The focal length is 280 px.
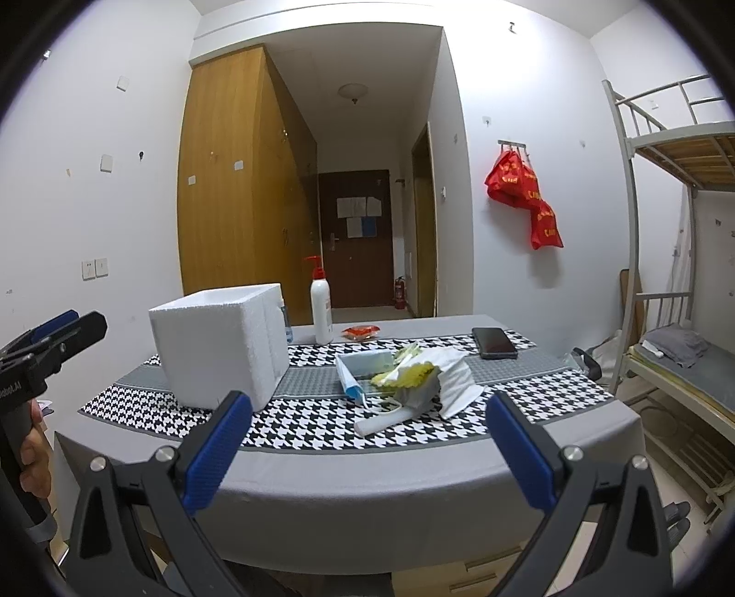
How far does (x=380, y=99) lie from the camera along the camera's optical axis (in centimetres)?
240.0

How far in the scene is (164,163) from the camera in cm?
125.2

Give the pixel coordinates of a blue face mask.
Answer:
(356, 370)

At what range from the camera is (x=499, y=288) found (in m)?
1.535

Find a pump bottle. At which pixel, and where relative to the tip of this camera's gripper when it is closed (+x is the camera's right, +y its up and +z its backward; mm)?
(320, 310), offset (-106, 41, -489)

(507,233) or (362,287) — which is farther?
(362,287)

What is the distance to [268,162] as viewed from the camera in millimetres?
1734

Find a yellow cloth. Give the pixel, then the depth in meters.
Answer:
(414,374), 0.348 meters

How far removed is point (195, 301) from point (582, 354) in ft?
6.530

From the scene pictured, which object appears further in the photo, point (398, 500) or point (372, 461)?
point (372, 461)

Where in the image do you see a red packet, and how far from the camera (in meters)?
[361, 331], 0.652 meters

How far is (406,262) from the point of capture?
390.0cm

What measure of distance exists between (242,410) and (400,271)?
4.152 meters

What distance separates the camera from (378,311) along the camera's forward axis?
392.3 cm

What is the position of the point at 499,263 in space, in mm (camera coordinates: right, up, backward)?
(765, 287, -1499)

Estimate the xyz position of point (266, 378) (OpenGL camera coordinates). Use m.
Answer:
(-0.151, -0.097, -0.390)

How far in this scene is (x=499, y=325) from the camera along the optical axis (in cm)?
69.8

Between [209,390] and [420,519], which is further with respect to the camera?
[209,390]

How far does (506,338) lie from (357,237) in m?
3.692

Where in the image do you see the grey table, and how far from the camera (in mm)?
(368, 478), 248 mm

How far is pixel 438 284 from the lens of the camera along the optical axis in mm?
2301

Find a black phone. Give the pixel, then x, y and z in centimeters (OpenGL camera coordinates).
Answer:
(494, 342), at (26.4, -6.3, -54.6)

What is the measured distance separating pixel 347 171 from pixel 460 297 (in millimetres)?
2970
